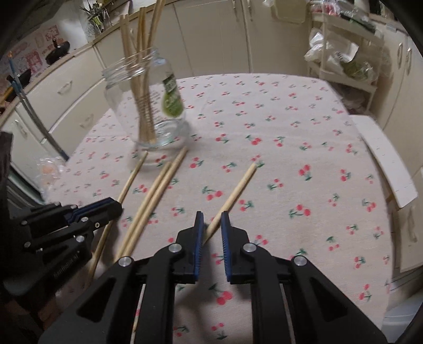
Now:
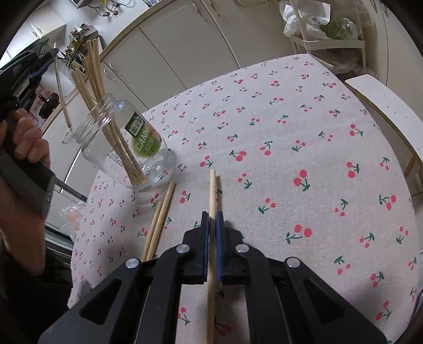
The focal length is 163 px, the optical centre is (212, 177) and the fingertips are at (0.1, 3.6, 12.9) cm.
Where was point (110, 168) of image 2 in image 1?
[124, 116]
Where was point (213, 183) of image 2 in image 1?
[227, 157]
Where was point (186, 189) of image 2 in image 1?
[199, 156]
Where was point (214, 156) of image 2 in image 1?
[230, 136]
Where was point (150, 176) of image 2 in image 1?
[159, 139]
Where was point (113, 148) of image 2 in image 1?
[136, 99]
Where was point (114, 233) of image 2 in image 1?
[103, 187]
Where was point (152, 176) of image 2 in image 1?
[161, 139]
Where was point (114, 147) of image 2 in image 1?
[137, 99]
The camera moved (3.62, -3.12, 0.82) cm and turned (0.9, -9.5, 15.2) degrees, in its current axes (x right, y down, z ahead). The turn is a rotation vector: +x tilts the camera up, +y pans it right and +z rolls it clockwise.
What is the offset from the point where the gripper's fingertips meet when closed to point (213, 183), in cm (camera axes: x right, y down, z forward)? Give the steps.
Match in image 1: (227, 157)
Lens distortion: small
Corrected for the turn = (227, 157) rotated by (-0.9, 9.5, -15.2) degrees = (249, 152)
Parallax in x = 249 - 213 = 36 px
Pixels from centre = 249 - 212 = 37 px
Depth = (focal length * move right - pixels from centre * move ahead) / parallax = (163 * 3.62 - 37 * 0.82) / 36 = (590.06 - 30.34) / 36 = 559.72 / 36 = 15.5 cm
Right of the camera = (x - centre x) * depth / focal length = (213 - 212) * 15.5 / 163 = 0.1 cm
Down from the camera = (y - centre y) * depth / focal length = (183 - 177) * 15.5 / 163 = 0.6 cm
Offset = (right, down, depth) - fingertips = (0.1, 0.6, 15.5) - (0.1, 3.6, 12.9) = (0.0, -3.0, 2.6) cm
Between the fingers? no
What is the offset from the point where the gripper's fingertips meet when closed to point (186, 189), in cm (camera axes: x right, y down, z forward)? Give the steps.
Match in image 1: (199, 156)
Lens distortion: small
Corrected for the turn = (199, 156) rotated by (-0.9, 9.5, -15.2) degrees = (221, 159)
Parallax in x = 221 - 186 = 35 px
Pixels from centre = 221 - 212 = 9 px
Depth = (focal length * move right - pixels from centre * move ahead) / parallax = (163 * 3.62 - 9 * 0.82) / 35 = (590.06 - 7.38) / 35 = 582.68 / 35 = 16.6 cm
Right of the camera = (x - centre x) * depth / focal length = (186 - 212) * 16.6 / 163 = -2.6 cm
Down from the camera = (y - centre y) * depth / focal length = (189 - 177) * 16.6 / 163 = 1.2 cm
Offset = (right, down, depth) - fingertips = (-2.6, 1.2, 16.6) - (0.1, 3.6, 12.9) = (-2.7, -2.4, 3.7) cm
Between the fingers? no
